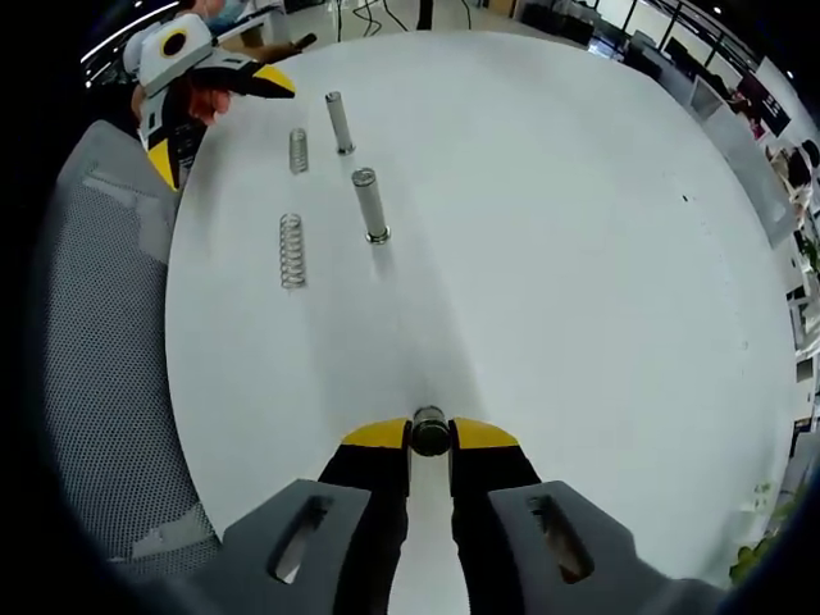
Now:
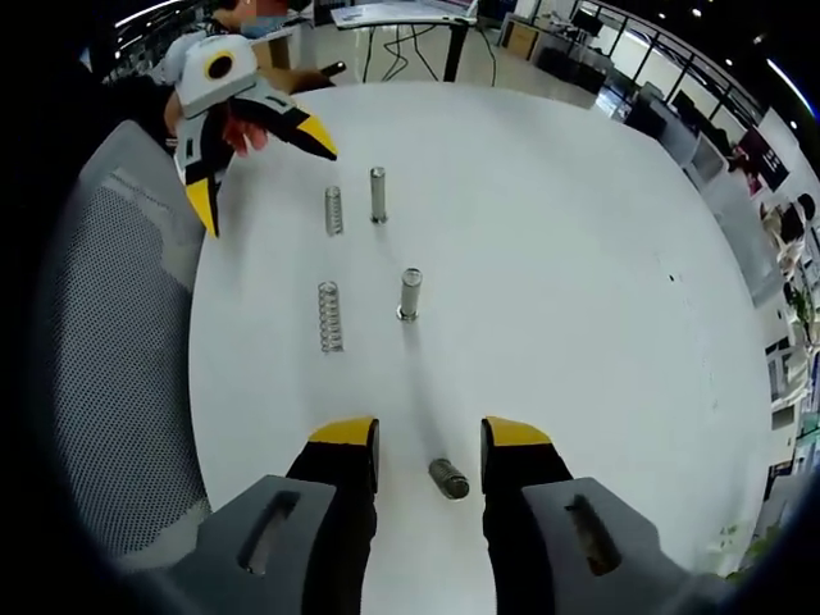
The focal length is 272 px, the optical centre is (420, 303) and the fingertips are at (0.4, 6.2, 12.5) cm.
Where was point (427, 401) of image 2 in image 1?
[405, 334]
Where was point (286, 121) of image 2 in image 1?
[242, 74]
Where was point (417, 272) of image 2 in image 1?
[367, 169]
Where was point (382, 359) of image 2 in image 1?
[350, 288]
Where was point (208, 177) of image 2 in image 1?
[168, 138]
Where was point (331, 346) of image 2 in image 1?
[294, 282]
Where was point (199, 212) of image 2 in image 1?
[159, 173]
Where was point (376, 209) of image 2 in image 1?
[341, 139]
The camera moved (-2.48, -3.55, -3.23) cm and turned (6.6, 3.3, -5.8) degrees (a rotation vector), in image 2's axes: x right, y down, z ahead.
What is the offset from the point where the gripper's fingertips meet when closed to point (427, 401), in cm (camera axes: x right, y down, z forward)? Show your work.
Same point in image 1: (405, 334)
Lens distortion: small
Corrected for the turn = (405, 334) rotated by (-6.6, -3.3, 5.8) degrees = (384, 364)
Parallax in x = 384 - 427 = -43 px
Pixels from centre = 384 - 420 = -36 px
Depth = (focal length · move right - pixels from centre · move ahead) / parallax = (272 · (-2.48) - (-36) · (-3.23)) / (-43) = (-674.56 - 116.28) / (-43) = -790.84 / (-43) = 18.4 cm
Right of the camera ≈ 0.5 cm
Down from the camera ≈ 6.9 cm
From the fingertips = (right, down, depth) - fingertips = (0.5, 6.9, 18.4) - (0.4, 6.2, 12.5) = (0.1, 0.7, 5.9) cm
Would the fingertips close on that exact spot? no
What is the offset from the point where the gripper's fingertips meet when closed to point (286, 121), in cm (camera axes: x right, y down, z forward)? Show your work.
Same point in image 1: (242, 74)
Lens distortion: too large to triangulate
Depth ≈ 16.5 cm
Right of the camera ≈ -11.0 cm
Down from the camera ≈ -15.0 cm
From the fingertips = (right, down, depth) - fingertips = (-11.0, -15.0, 16.5) - (0.4, 6.2, 12.5) = (-11.4, -21.2, 4.0) cm
Would the fingertips close on that exact spot? no
